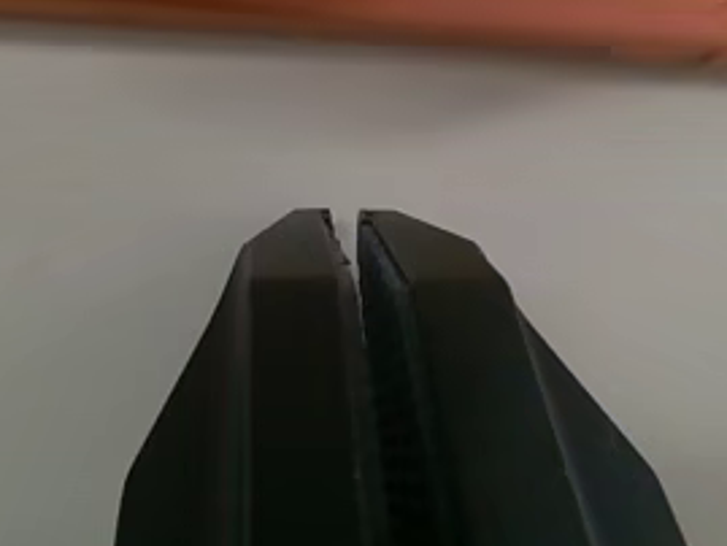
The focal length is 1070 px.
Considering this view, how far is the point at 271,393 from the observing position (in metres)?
0.07

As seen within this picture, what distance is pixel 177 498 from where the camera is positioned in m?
0.06

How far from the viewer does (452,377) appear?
0.07 m

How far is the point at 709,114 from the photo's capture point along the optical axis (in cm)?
13.2

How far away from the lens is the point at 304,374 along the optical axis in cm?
6.9

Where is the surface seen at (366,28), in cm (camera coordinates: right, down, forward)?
(0.0, -2.5, 10.9)

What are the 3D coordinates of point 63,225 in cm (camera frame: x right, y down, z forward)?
(-2.8, -0.4, 9.6)

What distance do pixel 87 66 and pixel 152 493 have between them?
0.165 ft

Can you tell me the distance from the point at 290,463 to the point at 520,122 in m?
0.07

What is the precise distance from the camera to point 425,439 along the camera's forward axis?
0.07m

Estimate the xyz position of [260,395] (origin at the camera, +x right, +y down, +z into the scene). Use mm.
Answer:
(-6, 8, 67)

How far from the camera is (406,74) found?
0.370 ft

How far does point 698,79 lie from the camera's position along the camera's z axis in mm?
133

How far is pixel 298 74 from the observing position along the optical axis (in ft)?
0.35
